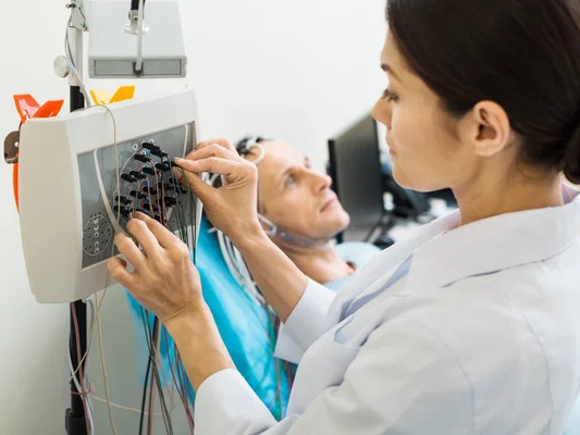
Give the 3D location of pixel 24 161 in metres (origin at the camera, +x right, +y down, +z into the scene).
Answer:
(-0.38, -0.08, 1.01)

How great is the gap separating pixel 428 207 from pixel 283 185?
48.7 inches

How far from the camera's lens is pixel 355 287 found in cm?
118

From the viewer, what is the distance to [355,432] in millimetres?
921

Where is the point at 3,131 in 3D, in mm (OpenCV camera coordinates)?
(-593, -179, 1461)

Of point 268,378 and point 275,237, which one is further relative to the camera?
point 275,237

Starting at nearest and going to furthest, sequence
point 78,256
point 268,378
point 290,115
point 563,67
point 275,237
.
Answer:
point 563,67 < point 78,256 < point 268,378 < point 275,237 < point 290,115

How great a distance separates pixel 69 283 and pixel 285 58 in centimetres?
167

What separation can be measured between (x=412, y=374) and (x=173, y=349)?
33.8 inches

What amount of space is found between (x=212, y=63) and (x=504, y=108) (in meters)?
1.39

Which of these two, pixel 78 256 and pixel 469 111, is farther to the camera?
pixel 78 256

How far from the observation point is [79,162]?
103 centimetres

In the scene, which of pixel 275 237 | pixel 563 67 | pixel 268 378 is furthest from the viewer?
pixel 275 237

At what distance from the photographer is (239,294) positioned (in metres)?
1.85

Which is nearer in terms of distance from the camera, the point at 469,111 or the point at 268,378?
the point at 469,111

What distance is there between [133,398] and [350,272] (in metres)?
0.80

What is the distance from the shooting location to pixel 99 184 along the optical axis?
42.9 inches

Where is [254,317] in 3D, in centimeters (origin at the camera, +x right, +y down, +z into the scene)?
(-9, 26, 183)

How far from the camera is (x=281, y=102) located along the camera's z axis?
8.50ft

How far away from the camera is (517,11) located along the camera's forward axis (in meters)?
0.86

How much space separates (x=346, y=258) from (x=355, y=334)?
1.37 metres

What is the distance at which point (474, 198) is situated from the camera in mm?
1020

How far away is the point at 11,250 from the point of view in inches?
60.6
